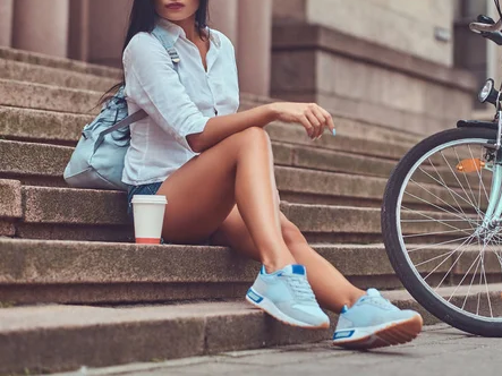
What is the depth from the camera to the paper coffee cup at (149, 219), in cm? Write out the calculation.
Edges: (149, 194), (149, 244)
Real span across the view ≈ 17.3 cm
Apparent span = 244 - 194 = 50 px
Focal length ≈ 1260 px
Depth = focal length * real span / apparent span = 1260 * 17.3 / 50 = 436.0 cm
